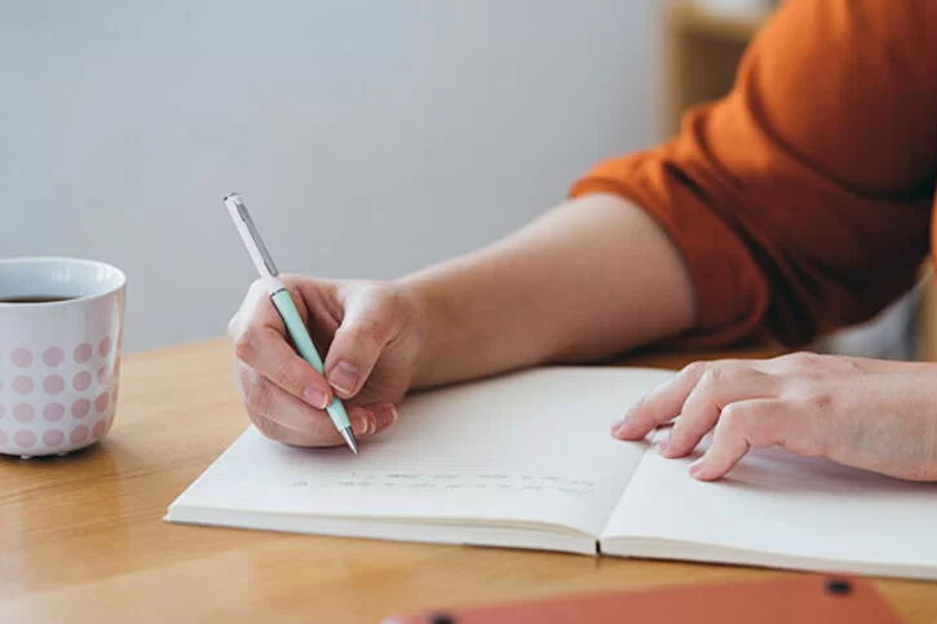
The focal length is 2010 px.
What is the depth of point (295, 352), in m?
0.93
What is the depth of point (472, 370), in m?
1.01
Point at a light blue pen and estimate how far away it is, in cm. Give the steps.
Position in the image: (284, 304)
Edge pixels: (230, 195), (357, 451)
Span in the image = √((357 - 230)² + (451 - 195)²) = 286 px
True span ≈ 13.2 cm
Distance from the camera = focal length · true span / span in the image = 2010 · 13.2 / 286 = 92.8 cm
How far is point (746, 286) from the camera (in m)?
1.12
